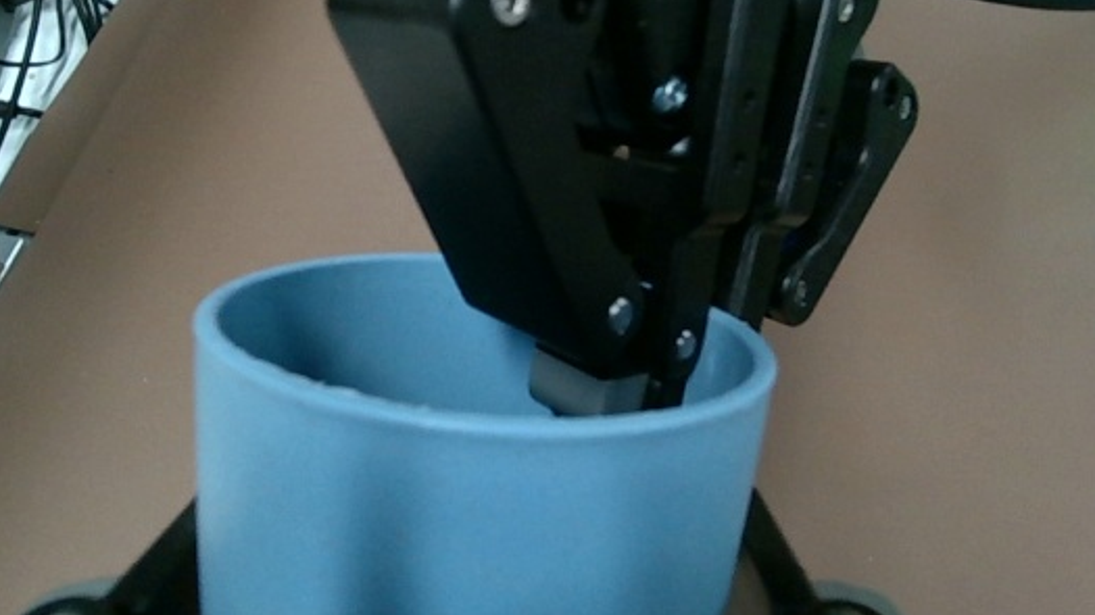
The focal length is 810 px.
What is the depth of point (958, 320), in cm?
58.2
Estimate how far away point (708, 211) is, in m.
0.14
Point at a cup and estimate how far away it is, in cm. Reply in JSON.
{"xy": [470, 524], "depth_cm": 9.5}
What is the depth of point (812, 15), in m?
0.15
